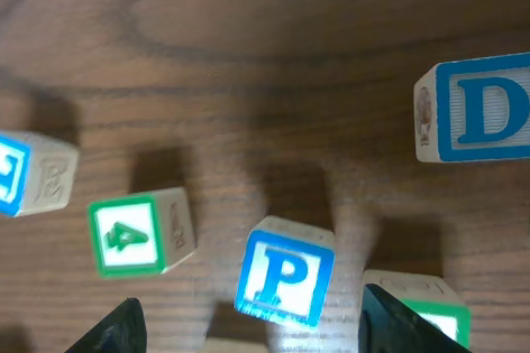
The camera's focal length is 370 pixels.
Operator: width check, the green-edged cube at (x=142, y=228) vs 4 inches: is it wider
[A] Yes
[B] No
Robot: [B] No
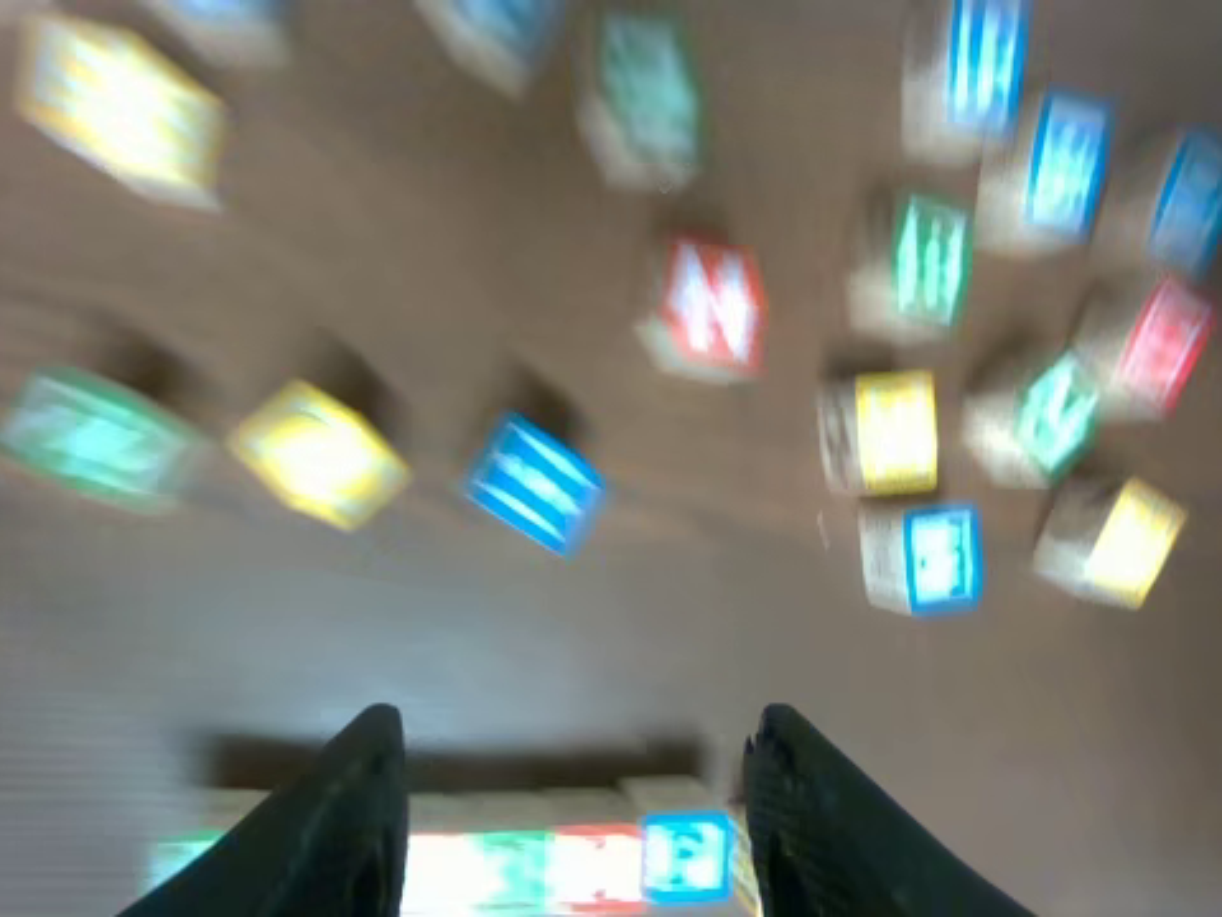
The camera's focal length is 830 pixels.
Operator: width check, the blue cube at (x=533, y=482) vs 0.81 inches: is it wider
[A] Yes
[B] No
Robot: [A] Yes
